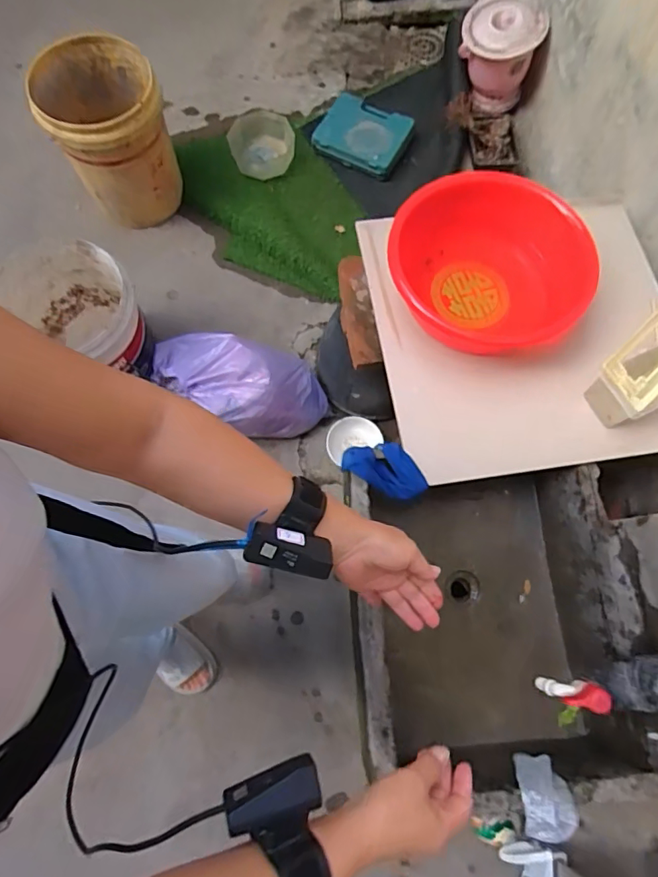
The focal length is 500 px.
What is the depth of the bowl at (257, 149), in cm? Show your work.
Opposite edges: (261, 109), (261, 181)
Real span ≈ 22.4 cm
Span in the image = 181 − 109 = 72 px
Depth = focal length × real span / span in the image = 500 × 22.4 / 72 = 155.6 cm
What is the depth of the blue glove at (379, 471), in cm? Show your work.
Opposite edges: (351, 447), (425, 490)
Real span ≈ 15.8 cm
Span in the image = √((425 − 351)² + (490 − 447)²) = 86 px
Depth = focal length × real span / span in the image = 500 × 15.8 / 86 = 91.9 cm
